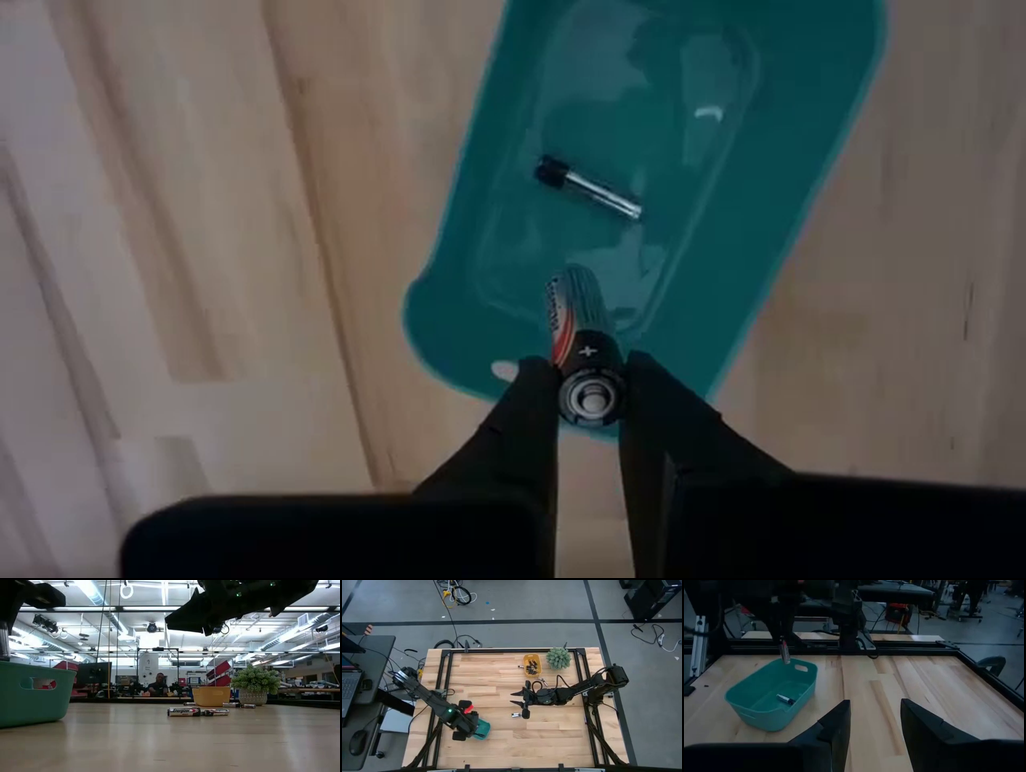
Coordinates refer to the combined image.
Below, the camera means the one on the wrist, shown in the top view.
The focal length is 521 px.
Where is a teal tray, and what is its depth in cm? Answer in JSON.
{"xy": [464, 347], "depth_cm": 18.7}
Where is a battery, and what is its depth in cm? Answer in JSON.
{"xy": [584, 379], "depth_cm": 9.2}
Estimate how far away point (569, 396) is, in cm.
9.1
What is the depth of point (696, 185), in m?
0.199
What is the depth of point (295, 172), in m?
0.220
